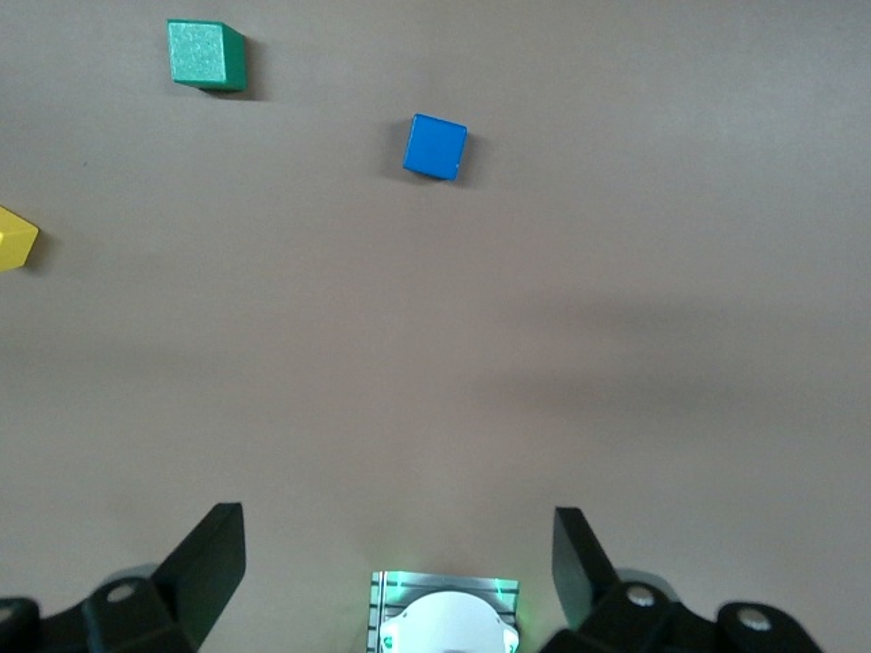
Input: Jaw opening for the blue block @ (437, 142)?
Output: 0.049 m
